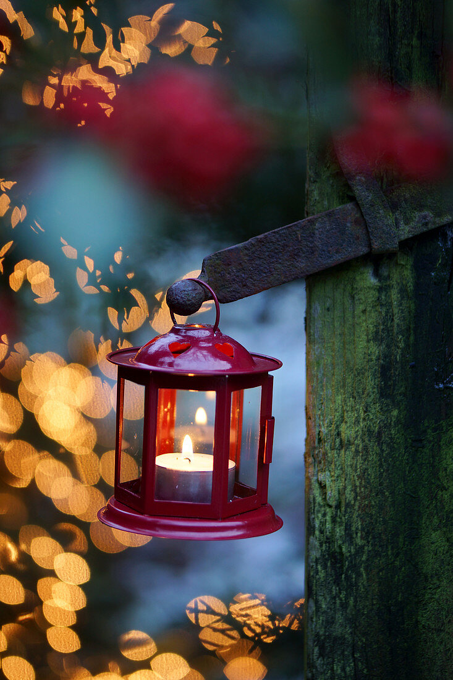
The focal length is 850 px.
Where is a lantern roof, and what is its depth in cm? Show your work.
Location: (194, 353)
Opposite edges: (110, 352), (281, 361)
Size in pixels = sqrt((281 - 110)^2 + (361 - 352)^2) = 171 px
Real size ≈ 8.0 cm
Depth = focal length * real size / size in pixels = 850 * 8.0 / 171 = 39.8 cm
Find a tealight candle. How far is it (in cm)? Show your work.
Location: (188, 475)
Opposite edges: (156, 474), (234, 478)
Size in pixels = sqrt((234 - 156)^2 + (478 - 474)^2) = 78 px
Real size ≈ 3.8 cm
Depth = focal length * real size / size in pixels = 850 * 3.8 / 78 = 41.4 cm
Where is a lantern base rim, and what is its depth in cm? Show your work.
Location: (191, 525)
Opposite edges: (99, 518), (281, 526)
Size in pixels = sqrt((281 - 99)^2 + (526 - 518)^2) = 182 px
Real size ≈ 8.7 cm
Depth = focal length * real size / size in pixels = 850 * 8.7 / 182 = 40.6 cm
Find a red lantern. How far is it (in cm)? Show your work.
Location: (194, 436)
Opposite edges: (191, 538), (196, 279)
Size in pixels = sqrt((196 - 191)^2 + (538 - 279)^2) = 259 px
Real size ≈ 12.6 cm
Depth = focal length * real size / size in pixels = 850 * 12.6 / 259 = 41.4 cm
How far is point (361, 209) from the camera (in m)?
0.426
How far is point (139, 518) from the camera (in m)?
0.404
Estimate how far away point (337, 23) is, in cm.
43.8
